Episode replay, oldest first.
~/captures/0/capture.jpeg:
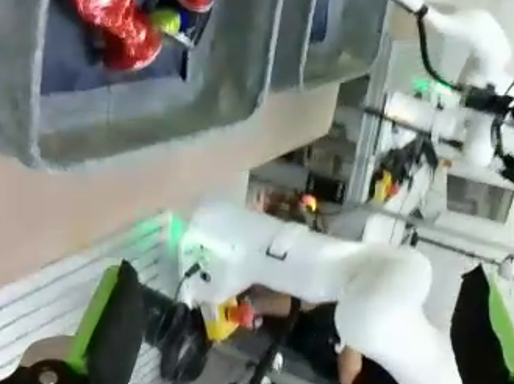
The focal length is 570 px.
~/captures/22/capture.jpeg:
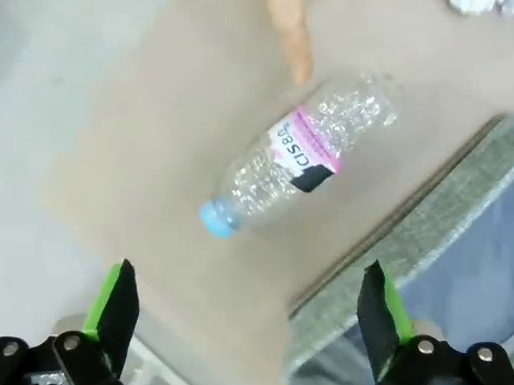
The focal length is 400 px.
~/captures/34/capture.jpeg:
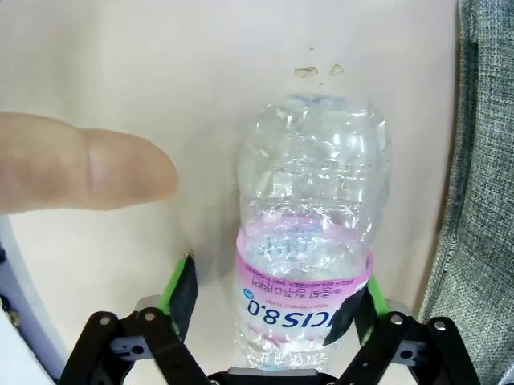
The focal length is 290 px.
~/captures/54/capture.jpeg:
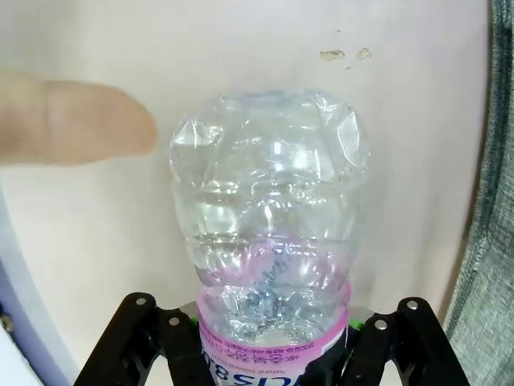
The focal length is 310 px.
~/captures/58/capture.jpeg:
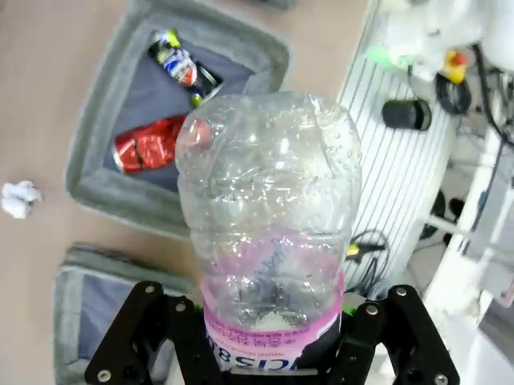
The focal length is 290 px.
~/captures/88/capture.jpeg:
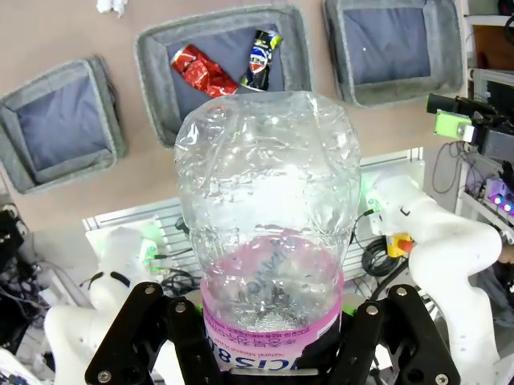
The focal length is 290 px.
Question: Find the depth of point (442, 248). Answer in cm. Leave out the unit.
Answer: 50.8

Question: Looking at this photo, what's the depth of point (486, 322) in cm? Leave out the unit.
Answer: 41.9

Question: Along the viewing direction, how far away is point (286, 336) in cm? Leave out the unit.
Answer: 8.4

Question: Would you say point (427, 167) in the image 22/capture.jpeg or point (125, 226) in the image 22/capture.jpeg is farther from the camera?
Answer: point (125, 226) in the image 22/capture.jpeg

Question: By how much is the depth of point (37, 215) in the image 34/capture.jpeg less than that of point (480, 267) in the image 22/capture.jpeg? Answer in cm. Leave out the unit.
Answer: 18.9

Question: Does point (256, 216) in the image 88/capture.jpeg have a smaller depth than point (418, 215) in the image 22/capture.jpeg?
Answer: Yes.

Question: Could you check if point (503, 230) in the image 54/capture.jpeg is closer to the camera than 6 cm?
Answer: No.

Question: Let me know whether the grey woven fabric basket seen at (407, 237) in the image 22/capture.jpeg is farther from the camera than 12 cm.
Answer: Yes.

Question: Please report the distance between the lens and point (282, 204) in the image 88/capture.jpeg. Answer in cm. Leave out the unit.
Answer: 8.4

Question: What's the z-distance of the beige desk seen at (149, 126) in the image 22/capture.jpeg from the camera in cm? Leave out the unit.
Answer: 34.0

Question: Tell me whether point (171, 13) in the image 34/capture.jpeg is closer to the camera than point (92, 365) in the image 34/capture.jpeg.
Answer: No.

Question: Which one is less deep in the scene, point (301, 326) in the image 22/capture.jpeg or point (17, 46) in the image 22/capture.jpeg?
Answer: point (301, 326) in the image 22/capture.jpeg

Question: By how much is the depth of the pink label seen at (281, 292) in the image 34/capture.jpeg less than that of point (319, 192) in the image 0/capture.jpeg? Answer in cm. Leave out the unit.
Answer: 201.4

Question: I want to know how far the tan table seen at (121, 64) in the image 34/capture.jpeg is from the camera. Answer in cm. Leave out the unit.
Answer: 10.8

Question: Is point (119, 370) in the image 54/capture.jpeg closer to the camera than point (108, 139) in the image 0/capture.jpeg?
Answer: Yes.

